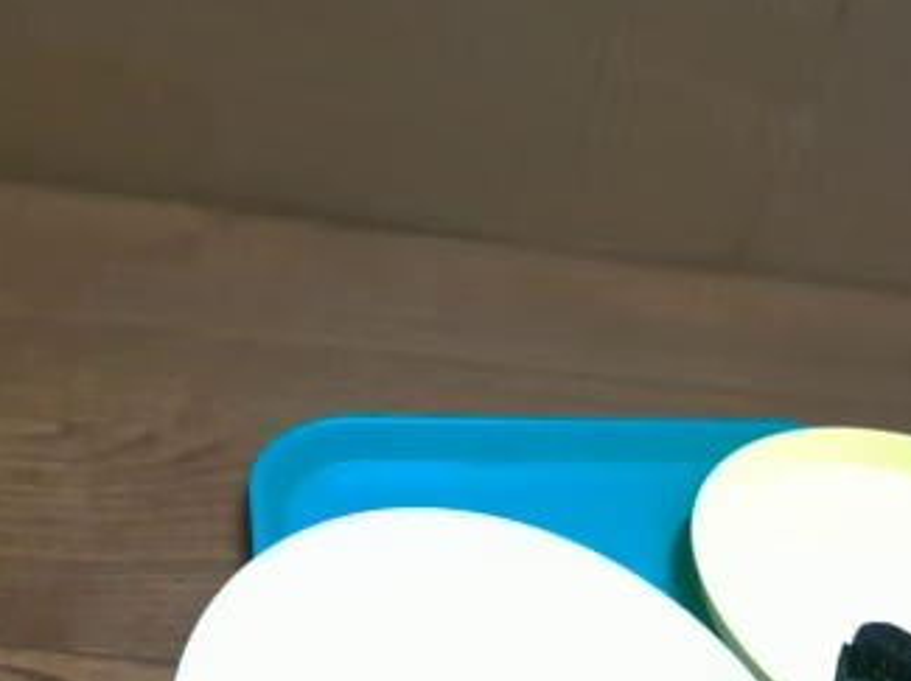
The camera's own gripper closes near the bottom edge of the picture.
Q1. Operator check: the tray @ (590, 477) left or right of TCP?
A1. right

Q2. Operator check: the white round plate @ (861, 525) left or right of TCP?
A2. right

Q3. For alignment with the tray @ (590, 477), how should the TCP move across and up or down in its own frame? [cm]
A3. right 8.7 and down 15.9

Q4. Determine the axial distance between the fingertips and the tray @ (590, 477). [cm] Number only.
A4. 26.4

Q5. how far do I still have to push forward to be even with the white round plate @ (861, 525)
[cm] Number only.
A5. 23.4

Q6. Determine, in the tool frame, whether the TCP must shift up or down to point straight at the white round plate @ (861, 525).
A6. down

